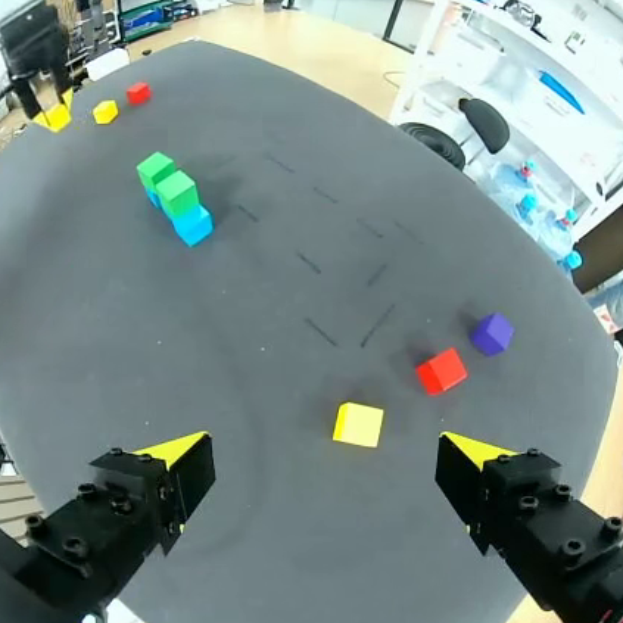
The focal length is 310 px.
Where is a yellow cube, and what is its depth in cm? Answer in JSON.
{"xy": [358, 426], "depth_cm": 23.1}
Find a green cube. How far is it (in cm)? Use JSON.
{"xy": [177, 192], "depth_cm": 23.5}
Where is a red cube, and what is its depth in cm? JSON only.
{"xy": [442, 371], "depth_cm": 25.9}
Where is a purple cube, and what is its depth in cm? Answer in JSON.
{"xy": [492, 338], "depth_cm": 28.3}
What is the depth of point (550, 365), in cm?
32.8
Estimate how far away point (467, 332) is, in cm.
31.5
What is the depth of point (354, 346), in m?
0.284
